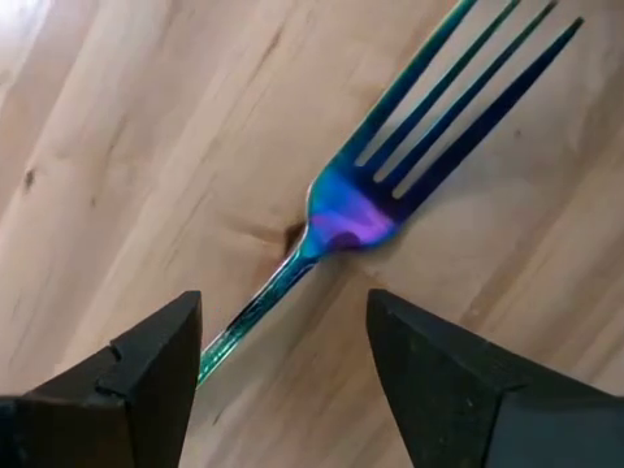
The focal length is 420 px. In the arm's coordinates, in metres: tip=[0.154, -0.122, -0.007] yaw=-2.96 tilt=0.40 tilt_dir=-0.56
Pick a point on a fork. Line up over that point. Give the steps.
Fork: at (351, 219)
Where the gripper would land: (296, 300)
Gap right in the picture ≈ 0.014 m
Gap up in the picture ≈ 0.023 m
Picture right, in the arm's axes = (cos(yaw), sin(yaw)) = (cos(-2.96), sin(-2.96)) = (-0.984, -0.181)
Picture up, in the arm's axes = (-sin(yaw), cos(yaw)) = (0.181, -0.984)
Move = gap right × picture right + gap up × picture up = 0.014 × (-0.984, -0.181) + 0.023 × (0.181, -0.984) = (-0.010, -0.025) m
Target = tip + move = (0.154, -0.122) + (-0.010, -0.025) = (0.144, -0.147) m
Distance to move = √((-0.010)² + (-0.025)²) = 0.027 m
Lined up before moving (within 0.02 m)? 0.027 ≥ 0.02, so no
